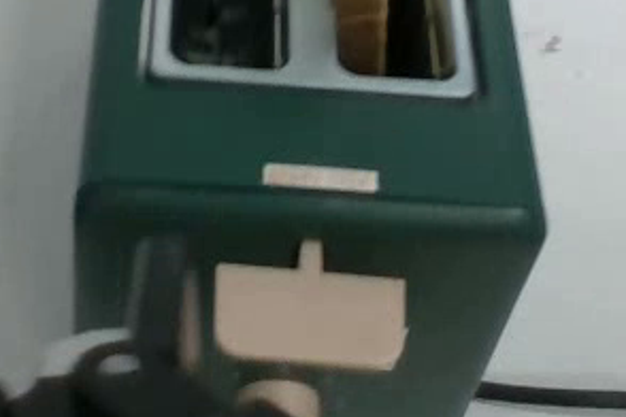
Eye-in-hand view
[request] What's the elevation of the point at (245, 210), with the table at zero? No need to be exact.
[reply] It's 16 centimetres up.
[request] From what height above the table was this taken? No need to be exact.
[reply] It's 44 centimetres up.
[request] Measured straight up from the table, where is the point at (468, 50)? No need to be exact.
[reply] Its height is 16 centimetres.
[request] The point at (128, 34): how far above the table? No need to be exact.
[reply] Its height is 16 centimetres.
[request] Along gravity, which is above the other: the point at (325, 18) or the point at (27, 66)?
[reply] The point at (325, 18) is higher.
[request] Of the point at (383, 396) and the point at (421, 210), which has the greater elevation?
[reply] The point at (421, 210) is higher.
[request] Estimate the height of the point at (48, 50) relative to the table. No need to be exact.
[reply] Its height is 0 centimetres.
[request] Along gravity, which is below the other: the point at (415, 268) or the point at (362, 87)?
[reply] It's the point at (415, 268).
